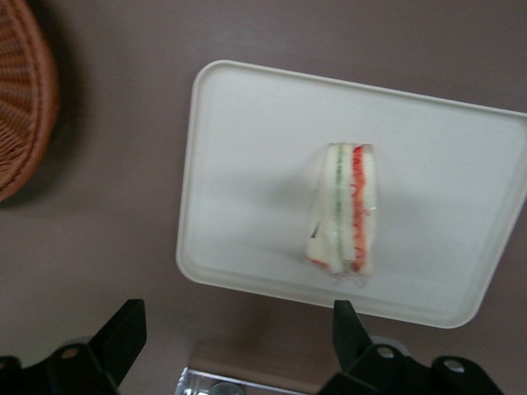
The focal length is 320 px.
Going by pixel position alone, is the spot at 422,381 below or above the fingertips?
Below.
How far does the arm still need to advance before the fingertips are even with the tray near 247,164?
Approx. 22.1 cm.
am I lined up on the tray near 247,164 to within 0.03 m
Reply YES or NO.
NO
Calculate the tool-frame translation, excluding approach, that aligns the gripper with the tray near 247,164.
0.8 cm left, 5.9 cm up.
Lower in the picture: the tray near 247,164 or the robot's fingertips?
The robot's fingertips.
